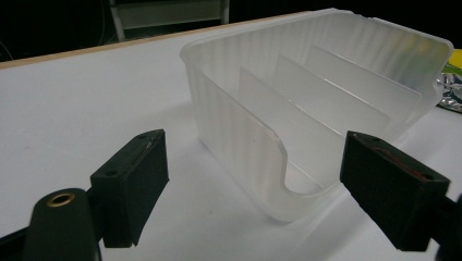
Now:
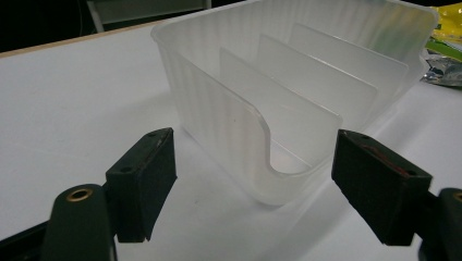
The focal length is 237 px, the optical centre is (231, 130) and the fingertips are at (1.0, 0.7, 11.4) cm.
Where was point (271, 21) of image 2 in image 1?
[290, 42]
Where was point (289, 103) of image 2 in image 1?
[303, 125]
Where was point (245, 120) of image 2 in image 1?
[264, 141]
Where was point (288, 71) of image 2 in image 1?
[303, 92]
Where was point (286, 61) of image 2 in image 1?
[301, 83]
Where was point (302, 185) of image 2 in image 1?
[313, 204]
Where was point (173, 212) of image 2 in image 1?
[188, 220]
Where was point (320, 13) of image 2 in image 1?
[337, 37]
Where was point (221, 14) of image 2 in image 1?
[244, 36]
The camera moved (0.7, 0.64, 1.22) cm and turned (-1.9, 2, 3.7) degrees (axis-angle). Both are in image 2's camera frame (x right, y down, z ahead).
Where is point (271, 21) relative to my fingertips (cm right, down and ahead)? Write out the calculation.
In image 1: (290, 42)
Lens distortion: small
With the camera's turn undone = (290, 42) rotated by (1.9, -2, -3.7) degrees = (276, 30)
Disparity in y = 30 − 21 = 9 px, too small to triangulate
Estimated depth ≈ 26.0 cm
Right of the camera ≈ 4.5 cm
Down from the camera ≈ -12.1 cm
Offset = (right, down, depth) − fingertips = (4.5, -12.1, 26.0) − (1.0, 0.7, 11.4) = (3.5, -12.8, 14.6) cm
Between the fingers? no
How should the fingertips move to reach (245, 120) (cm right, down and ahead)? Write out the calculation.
In image 1: (264, 141)
Lens distortion: small
With the camera's turn undone = (264, 141) rotated by (1.9, -2, -3.7) degrees = (256, 131)
Disparity in x = 256 − 245 = 11 px
Pixels from centre = 256 − 231 = 25 px
Depth = (focal length × move right − pixels from centre × move ahead) / disparity = (237 × 0.7 − 25 × 1.22) / 11 = (165.9 − 30.5) / 11 = 135.4 / 11 = 12.3 cm
Right of the camera = (x − centre x) × depth / focal length = (245 − 231) × 12.3 / 237 = 0.7 cm
Down from the camera = (y − centre y) × depth / focal length = (120 − 130) × 12.3 / 237 = -0.5 cm
Offset = (right, down, depth) − fingertips = (0.7, -0.5, 12.3) − (1.0, 0.7, 11.4) = (-0.3, -1.2, 0.9) cm
Between the fingers? maybe
